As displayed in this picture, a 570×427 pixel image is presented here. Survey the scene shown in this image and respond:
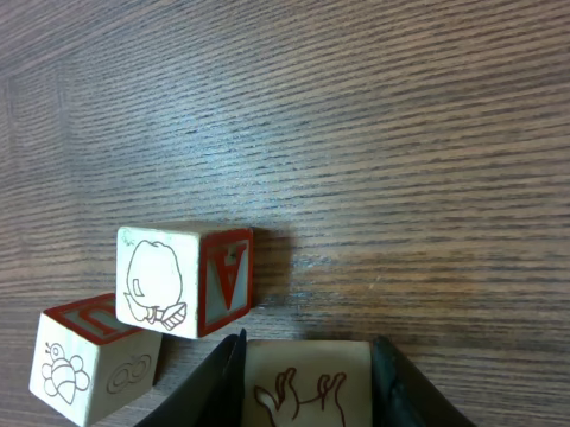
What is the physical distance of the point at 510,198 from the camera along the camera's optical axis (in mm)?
97

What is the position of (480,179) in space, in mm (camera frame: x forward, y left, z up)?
(100, -53, 9)

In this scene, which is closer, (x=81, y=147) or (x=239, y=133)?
(x=239, y=133)

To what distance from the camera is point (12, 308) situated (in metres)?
0.192

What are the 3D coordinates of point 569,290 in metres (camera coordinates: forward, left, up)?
(0.092, -0.072, -0.019)

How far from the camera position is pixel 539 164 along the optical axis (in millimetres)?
94

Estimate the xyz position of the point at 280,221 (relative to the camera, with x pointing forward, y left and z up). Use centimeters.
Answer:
(12.7, 0.1, -0.3)

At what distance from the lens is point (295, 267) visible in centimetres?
12.5

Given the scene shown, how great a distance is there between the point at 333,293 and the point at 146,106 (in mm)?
99

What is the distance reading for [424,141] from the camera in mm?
106

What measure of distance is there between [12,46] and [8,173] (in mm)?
59

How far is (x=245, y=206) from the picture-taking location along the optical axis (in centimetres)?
13.2

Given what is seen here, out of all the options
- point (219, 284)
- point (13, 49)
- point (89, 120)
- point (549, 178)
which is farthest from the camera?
point (13, 49)

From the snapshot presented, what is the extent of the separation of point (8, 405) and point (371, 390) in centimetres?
19.7

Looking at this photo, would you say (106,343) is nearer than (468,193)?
No

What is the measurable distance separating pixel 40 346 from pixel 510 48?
17.1cm

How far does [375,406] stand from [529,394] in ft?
0.151

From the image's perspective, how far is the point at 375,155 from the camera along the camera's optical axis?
4.45 inches

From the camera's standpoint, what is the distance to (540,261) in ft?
0.310

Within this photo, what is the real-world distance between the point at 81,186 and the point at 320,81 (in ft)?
0.368

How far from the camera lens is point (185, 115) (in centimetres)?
14.2

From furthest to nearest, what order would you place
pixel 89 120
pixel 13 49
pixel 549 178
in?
1. pixel 13 49
2. pixel 89 120
3. pixel 549 178

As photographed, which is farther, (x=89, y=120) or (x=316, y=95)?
(x=89, y=120)
